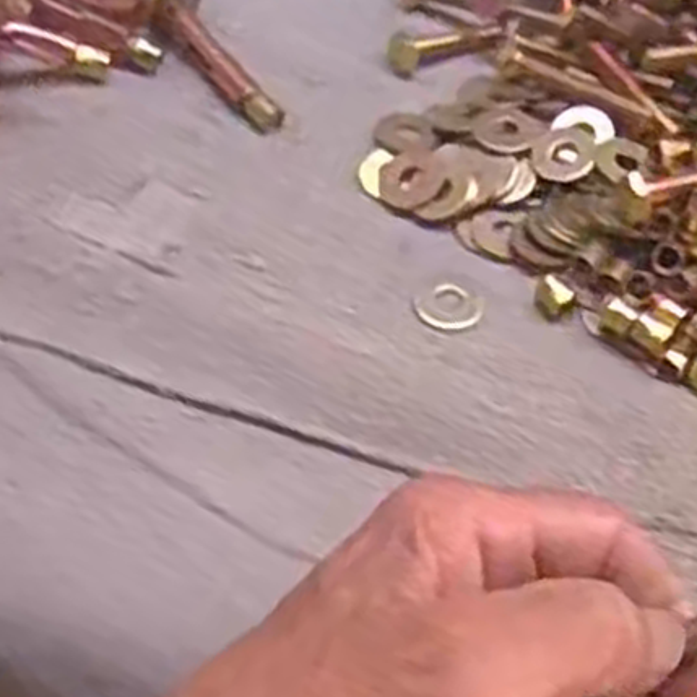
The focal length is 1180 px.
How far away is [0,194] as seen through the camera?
36.2cm

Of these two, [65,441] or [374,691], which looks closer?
[374,691]

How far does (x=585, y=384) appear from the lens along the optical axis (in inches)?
12.88

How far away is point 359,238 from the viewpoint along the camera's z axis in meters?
0.361

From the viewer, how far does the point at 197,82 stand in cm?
39.4

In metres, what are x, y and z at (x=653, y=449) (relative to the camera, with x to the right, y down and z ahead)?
(0.082, 0.027, 0.310)

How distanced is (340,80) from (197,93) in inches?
1.87

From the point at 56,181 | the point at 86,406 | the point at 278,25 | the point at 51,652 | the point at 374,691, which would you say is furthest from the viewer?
the point at 278,25

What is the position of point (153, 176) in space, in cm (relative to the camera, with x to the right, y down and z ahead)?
(-5.9, -5.2, 36.9)

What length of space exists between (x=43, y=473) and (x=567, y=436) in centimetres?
13.7

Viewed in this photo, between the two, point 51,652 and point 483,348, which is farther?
point 483,348

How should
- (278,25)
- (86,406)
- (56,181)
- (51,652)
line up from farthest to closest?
(278,25), (56,181), (86,406), (51,652)

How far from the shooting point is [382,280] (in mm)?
351

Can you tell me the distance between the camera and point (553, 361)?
333mm

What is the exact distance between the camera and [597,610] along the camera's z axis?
0.680 ft

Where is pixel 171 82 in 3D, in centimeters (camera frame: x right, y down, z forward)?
(-5.7, -8.6, 39.3)

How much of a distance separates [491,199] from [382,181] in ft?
0.115

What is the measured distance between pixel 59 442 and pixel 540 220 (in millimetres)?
154

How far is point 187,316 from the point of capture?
33.9 cm

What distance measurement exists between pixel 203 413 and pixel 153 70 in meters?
0.133

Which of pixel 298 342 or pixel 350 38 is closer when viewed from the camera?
pixel 298 342

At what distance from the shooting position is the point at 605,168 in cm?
35.9
